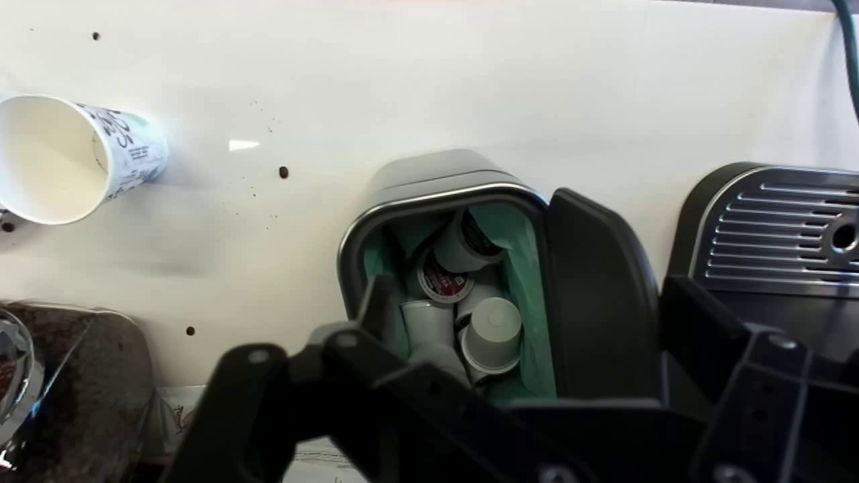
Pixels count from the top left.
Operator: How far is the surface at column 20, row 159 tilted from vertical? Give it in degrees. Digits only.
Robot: 4
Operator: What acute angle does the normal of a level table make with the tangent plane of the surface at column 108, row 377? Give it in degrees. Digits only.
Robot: 4
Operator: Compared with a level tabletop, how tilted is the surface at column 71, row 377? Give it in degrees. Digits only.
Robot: 75
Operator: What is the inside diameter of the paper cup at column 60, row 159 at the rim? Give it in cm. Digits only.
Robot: 7.8
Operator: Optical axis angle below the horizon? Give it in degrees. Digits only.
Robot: 75
